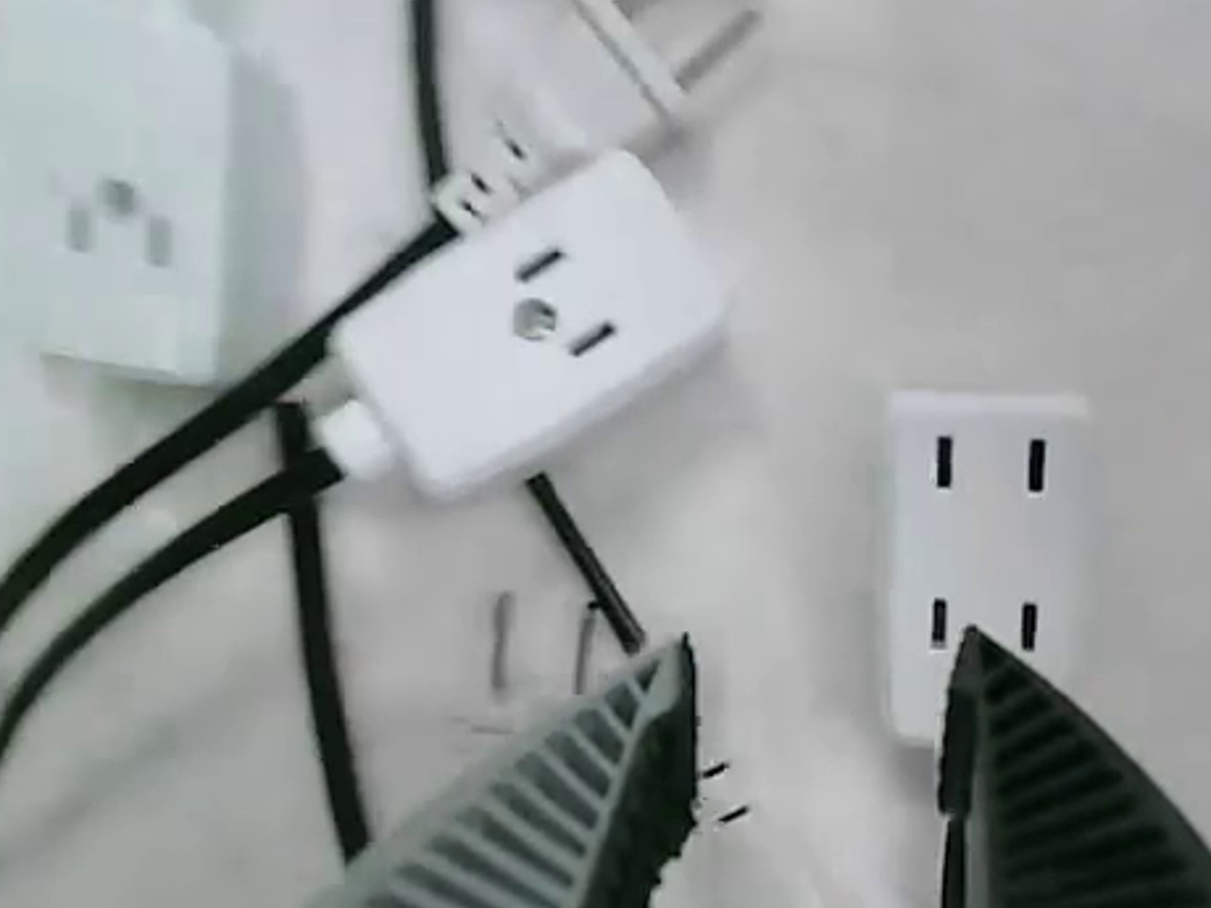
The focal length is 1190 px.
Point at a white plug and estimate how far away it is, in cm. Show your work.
Location: (583, 298)
Endpoints: (334, 456), (687, 237)
Apparent span = √((687 - 334)² + (456 - 237)²) = 415 px
True span ≈ 6.1 cm
Depth = focal length · true span / apparent span = 1190 · 6.1 / 415 = 17.5 cm
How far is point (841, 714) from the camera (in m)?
0.181
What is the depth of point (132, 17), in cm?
18.0
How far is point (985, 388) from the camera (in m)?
0.169
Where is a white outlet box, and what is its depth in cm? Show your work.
Location: (991, 522)
Endpoints: (885, 567), (1083, 571)
Apparent span = √((1083 - 885)² + (571 - 567)²) = 198 px
True span ≈ 2.8 cm
Depth = focal length · true span / apparent span = 1190 · 2.8 / 198 = 16.8 cm
